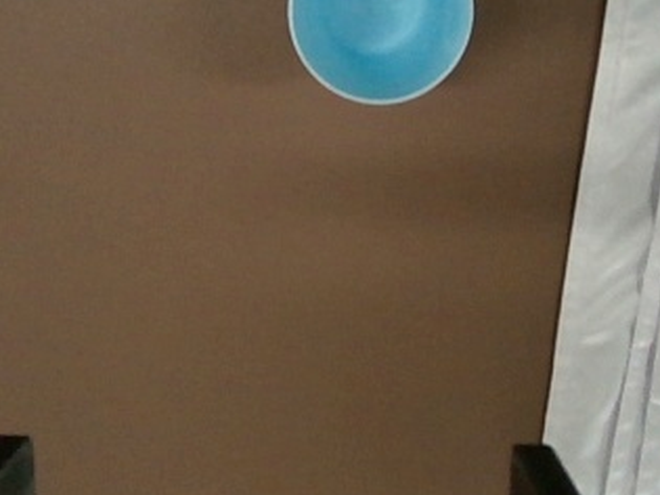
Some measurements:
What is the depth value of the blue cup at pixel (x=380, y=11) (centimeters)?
40.3cm.

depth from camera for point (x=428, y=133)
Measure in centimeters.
42.8cm.

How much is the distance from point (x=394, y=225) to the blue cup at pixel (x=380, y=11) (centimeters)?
11.6cm.

